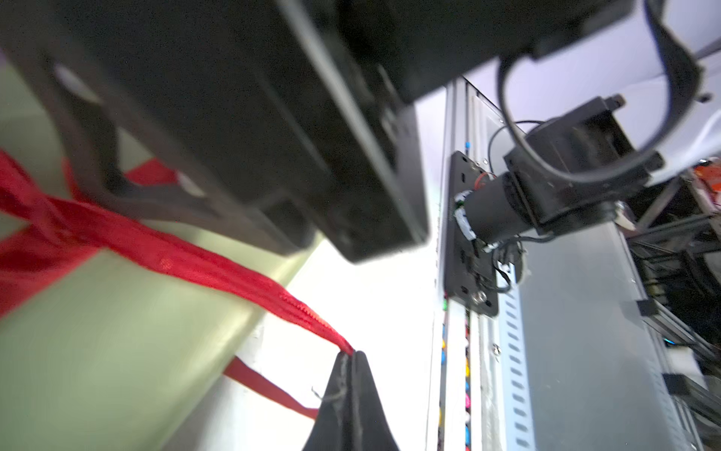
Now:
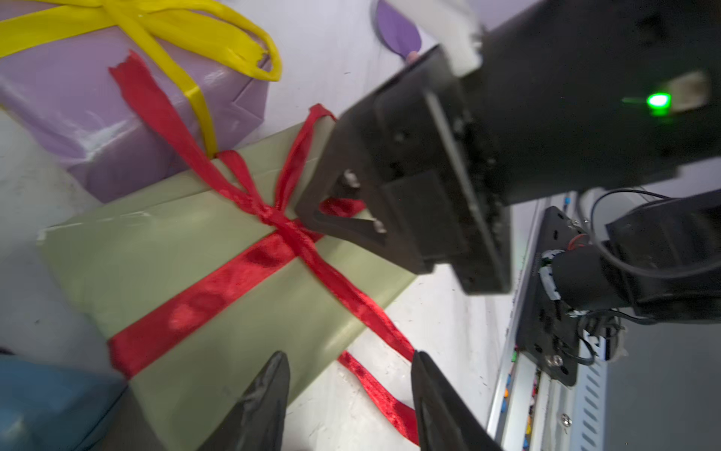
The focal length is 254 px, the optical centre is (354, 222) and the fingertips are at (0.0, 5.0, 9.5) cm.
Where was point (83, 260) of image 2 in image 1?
out of view
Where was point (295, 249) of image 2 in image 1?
[94, 236]
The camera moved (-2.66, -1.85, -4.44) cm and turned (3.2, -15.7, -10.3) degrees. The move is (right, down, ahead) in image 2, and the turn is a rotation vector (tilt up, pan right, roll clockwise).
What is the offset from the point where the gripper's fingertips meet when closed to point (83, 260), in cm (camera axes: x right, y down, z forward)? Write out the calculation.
Same point in image 1: out of view, so can't triangulate
Estimated depth ≈ 11.4 cm
Right of the camera = (x − centre x) × depth ÷ focal length = (83 − 354) × 11.4 ÷ 254 = -12.2 cm
Down from the camera = (y − centre y) × depth ÷ focal length = (260 − 222) × 11.4 ÷ 254 = 1.7 cm
Offset = (right, down, depth) − fingertips = (-12.2, 1.7, 11.4) − (0.0, 5.0, 9.5) = (-12.2, -3.3, 1.9) cm
Would the fingertips close on that exact spot? no
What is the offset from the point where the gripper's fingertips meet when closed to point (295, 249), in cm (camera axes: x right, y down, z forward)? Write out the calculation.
Same point in image 1: (94, 236)
Lens distortion: small
Without the rotation = (94, 236) rotated by (-3.2, 15.7, 10.3) degrees = (207, 214)
Parallax in x = 207 − 295 = -88 px
Pixels from centre = 207 − 354 = -147 px
Depth = (focal length × move right − pixels from centre × move ahead) ÷ parallax = (254 × (-2.66) − (-147) × (-4.44)) ÷ (-88) = (-675.64 − 652.68) ÷ (-88) = -1328.32 ÷ (-88) = 15.1 cm
Right of the camera = (x − centre x) × depth ÷ focal length = (295 − 354) × 15.1 ÷ 254 = -3.5 cm
Down from the camera = (y − centre y) × depth ÷ focal length = (249 − 222) × 15.1 ÷ 254 = 1.6 cm
Offset = (right, down, depth) − fingertips = (-3.5, 1.6, 15.1) − (0.0, 5.0, 9.5) = (-3.5, -3.4, 5.6) cm
Would the fingertips close on that exact spot? no
